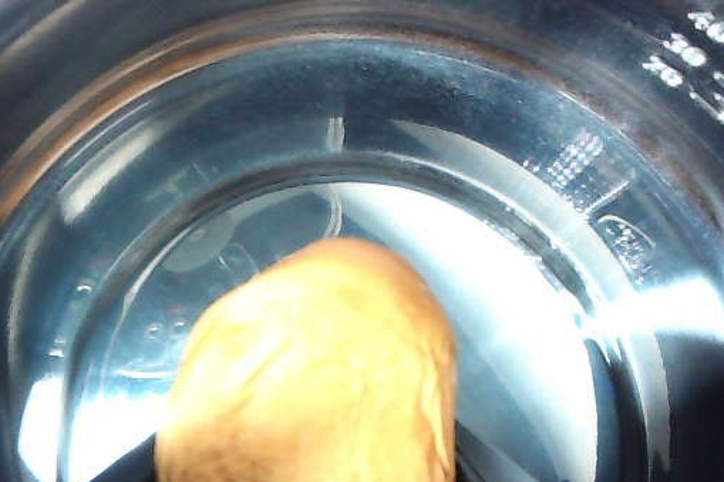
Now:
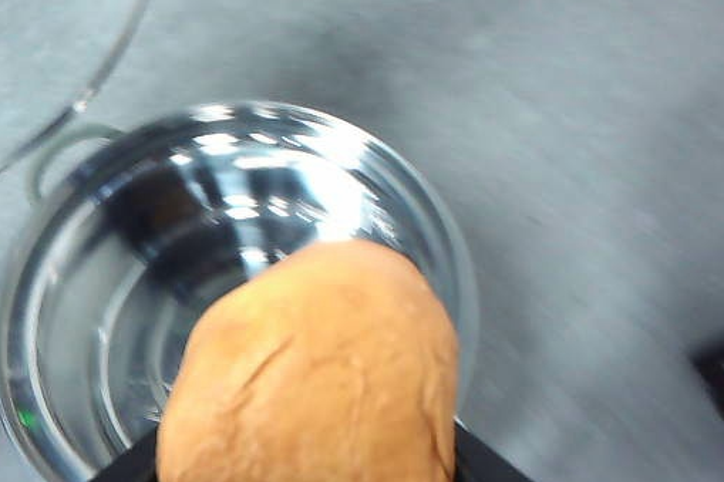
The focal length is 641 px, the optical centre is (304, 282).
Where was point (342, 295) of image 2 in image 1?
moved
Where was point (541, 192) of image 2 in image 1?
out of view
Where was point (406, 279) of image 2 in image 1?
moved
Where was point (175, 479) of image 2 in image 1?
moved
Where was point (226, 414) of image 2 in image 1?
moved
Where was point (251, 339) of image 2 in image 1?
moved
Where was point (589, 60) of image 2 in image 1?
out of view
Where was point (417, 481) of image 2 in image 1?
moved
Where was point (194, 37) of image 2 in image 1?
out of view
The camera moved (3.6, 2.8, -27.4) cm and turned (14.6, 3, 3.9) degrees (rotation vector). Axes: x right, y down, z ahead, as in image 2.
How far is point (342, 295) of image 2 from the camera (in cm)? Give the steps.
Same point in image 1: it moved, so can't triangulate
Depth by eye ~ 10.3 cm
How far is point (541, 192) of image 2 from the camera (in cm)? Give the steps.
Same point in image 1: out of view, so can't triangulate
Depth by eye ~ 47.7 cm
